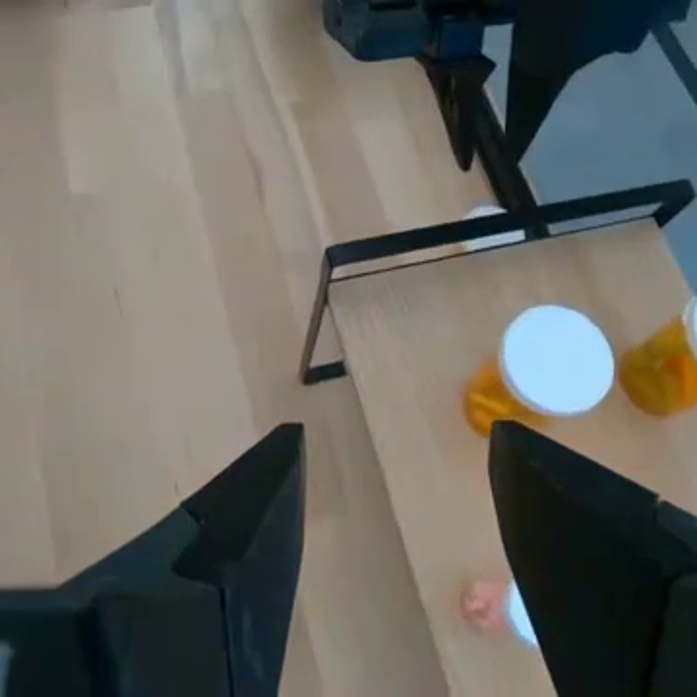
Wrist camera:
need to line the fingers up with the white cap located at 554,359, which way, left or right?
Right

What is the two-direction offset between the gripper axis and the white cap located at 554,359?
Right 0.070 m, down 0.036 m

